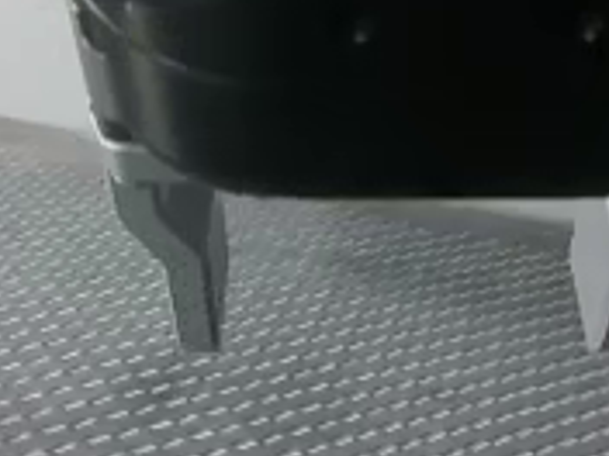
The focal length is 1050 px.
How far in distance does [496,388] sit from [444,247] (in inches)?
6.96

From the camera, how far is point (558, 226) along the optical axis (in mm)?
738

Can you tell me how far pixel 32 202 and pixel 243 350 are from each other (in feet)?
0.710

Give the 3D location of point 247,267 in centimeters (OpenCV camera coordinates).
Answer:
(-3.4, 2.4, 62.5)

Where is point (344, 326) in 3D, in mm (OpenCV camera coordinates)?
(22, 54, 567)

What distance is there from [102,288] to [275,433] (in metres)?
0.160

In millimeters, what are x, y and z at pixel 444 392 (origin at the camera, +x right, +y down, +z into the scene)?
(70, 82, 518)

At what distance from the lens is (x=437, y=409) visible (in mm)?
501

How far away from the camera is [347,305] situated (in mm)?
591

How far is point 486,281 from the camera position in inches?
25.26

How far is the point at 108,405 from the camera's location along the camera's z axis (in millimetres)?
473

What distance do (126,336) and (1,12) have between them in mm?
860

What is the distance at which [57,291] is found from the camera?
57.0cm

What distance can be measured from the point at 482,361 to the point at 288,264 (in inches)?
5.61

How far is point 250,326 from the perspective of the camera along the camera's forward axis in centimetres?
55.6

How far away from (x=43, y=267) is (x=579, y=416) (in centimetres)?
30.3

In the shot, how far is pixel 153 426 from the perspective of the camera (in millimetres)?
464

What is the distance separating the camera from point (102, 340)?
0.526 m
